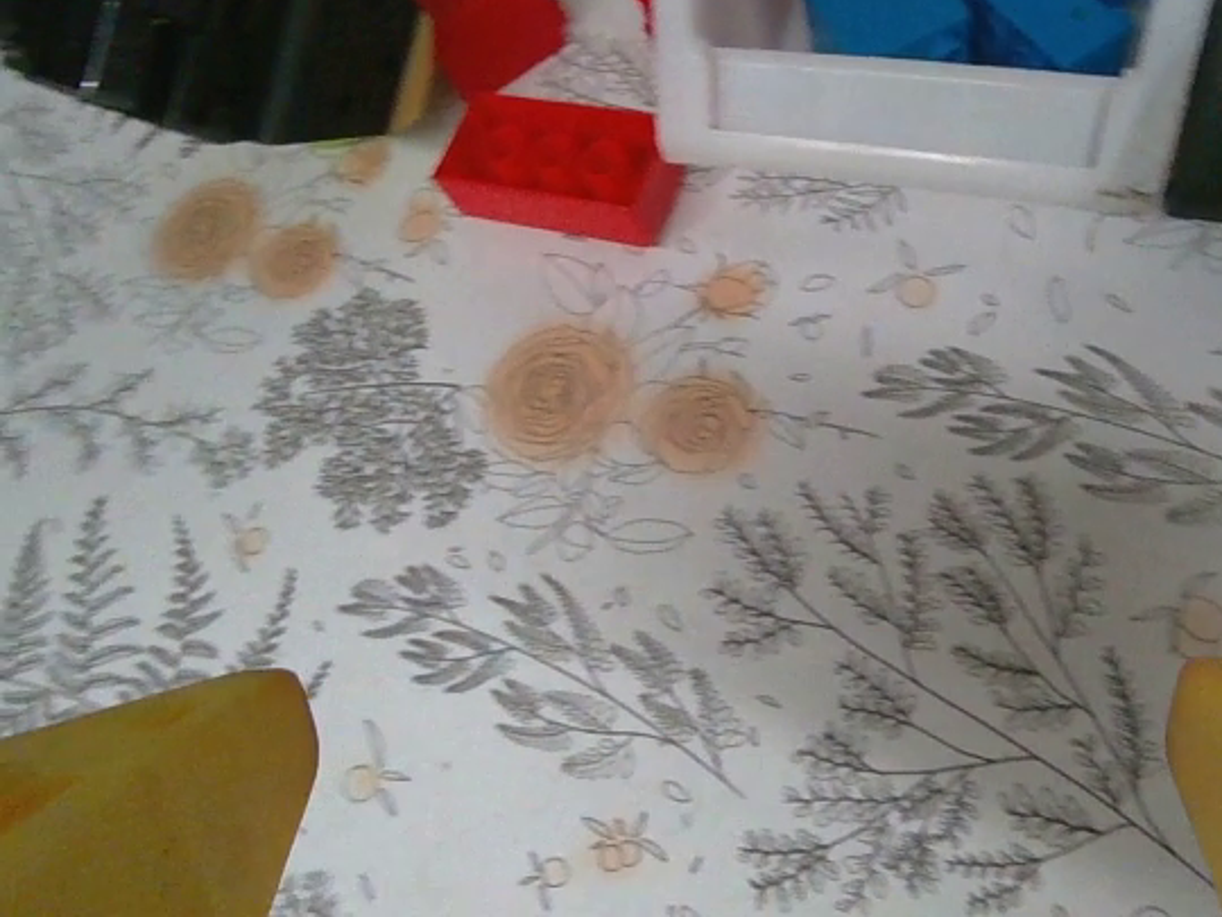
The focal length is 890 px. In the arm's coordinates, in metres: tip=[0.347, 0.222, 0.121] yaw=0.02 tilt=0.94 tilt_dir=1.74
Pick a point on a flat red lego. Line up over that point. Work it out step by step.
Flat red lego: at (560, 168)
Going straight down, the gripper lands at: (840, 771)
Offset right in the picture ~ -0.062 m
Offset up in the picture ~ 0.151 m
Picture right, in the arm's axes = (cos(yaw), sin(yaw)) = (cos(0.02), sin(0.02)) = (1.000, 0.020)
Picture up, in the arm's axes = (-sin(yaw), cos(yaw)) = (-0.020, 1.000)
Move = offset right * picture right + offset up * picture up = -0.062 * (1.000, 0.020) + 0.151 * (-0.020, 1.000) = (-0.065, 0.150) m
Target = tip + move = (0.347, 0.222) + (-0.065, 0.150) = (0.282, 0.372) m
Length of the move = sqrt((-0.065)**2 + 0.150**2) = 0.163 m
Lined up before moving (within 0.02 m)? 0.163 >= 0.02, so no
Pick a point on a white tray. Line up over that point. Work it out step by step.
White tray: at (906, 103)
Going straight down, the gripper lands at: (840, 771)
Offset right in the picture ~ 0.030 m
Offset up in the picture ~ 0.136 m
Picture right, in the arm's axes = (cos(yaw), sin(yaw)) = (cos(0.02), sin(0.02)) = (1.000, 0.020)
Picture up, in the arm's axes = (-sin(yaw), cos(yaw)) = (-0.020, 1.000)
Move = offset right * picture right + offset up * picture up = 0.030 * (1.000, 0.020) + 0.136 * (-0.020, 1.000) = (0.027, 0.137) m
Target = tip + move = (0.347, 0.222) + (0.027, 0.137) = (0.374, 0.359) m
Length of the move = sqrt(0.027**2 + 0.137**2) = 0.140 m
Lined up before moving (within 0.02 m)? 0.140 >= 0.02, so no
